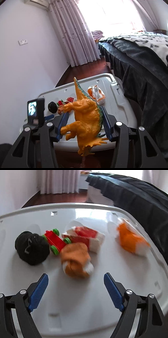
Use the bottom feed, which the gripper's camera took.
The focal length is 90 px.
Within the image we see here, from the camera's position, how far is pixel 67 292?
0.12m

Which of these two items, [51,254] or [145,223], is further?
[145,223]

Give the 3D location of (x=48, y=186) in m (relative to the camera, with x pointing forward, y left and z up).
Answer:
(1.263, 0.690, 1.361)

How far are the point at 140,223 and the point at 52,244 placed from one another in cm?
37.6

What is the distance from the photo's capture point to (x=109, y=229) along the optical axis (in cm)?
23.9

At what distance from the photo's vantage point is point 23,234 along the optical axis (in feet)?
0.43

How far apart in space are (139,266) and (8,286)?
27.2 centimetres

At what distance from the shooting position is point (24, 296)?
0.198 feet

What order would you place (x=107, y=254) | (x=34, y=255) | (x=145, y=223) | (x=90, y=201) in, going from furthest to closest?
(x=90, y=201), (x=145, y=223), (x=107, y=254), (x=34, y=255)

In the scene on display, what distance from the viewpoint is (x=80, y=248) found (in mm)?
133

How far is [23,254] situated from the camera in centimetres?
12.0

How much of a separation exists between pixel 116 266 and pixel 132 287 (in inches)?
2.19

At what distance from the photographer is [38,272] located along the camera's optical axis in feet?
0.45

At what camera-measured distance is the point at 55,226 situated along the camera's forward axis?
8.42 inches

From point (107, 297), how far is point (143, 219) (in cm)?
36.1

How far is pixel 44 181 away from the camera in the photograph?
1150mm

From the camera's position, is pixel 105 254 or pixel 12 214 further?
pixel 12 214

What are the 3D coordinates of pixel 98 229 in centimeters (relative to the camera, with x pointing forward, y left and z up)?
(23.1, -4.0, 6.7)

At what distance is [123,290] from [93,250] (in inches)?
4.33

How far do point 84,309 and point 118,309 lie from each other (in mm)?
57

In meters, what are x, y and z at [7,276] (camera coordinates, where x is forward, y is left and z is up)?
(0.115, 0.143, -0.044)

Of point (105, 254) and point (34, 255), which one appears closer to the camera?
point (34, 255)

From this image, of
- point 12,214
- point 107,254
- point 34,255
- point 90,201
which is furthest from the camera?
point 90,201
